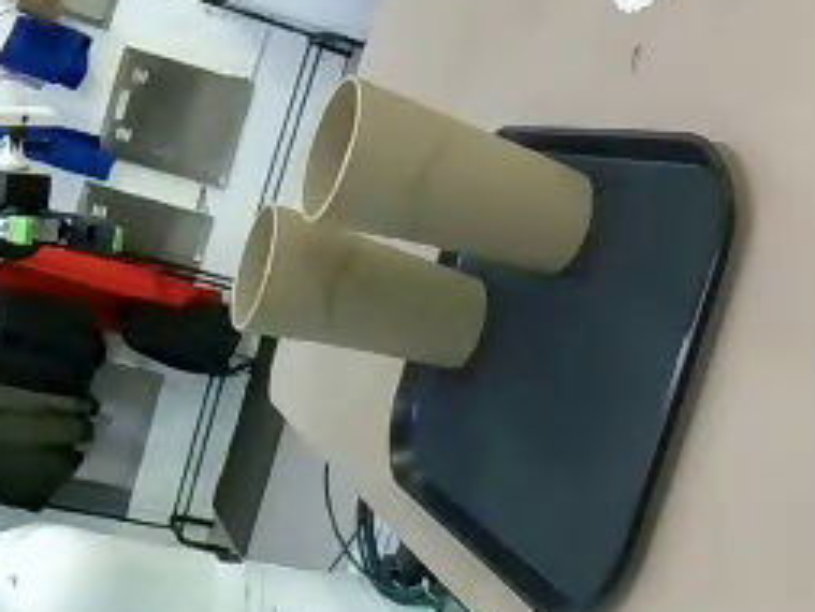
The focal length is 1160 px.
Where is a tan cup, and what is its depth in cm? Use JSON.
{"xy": [394, 165], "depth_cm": 61.7}
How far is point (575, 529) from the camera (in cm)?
62.7
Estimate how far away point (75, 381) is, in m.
4.09
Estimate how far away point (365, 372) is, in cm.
97.9
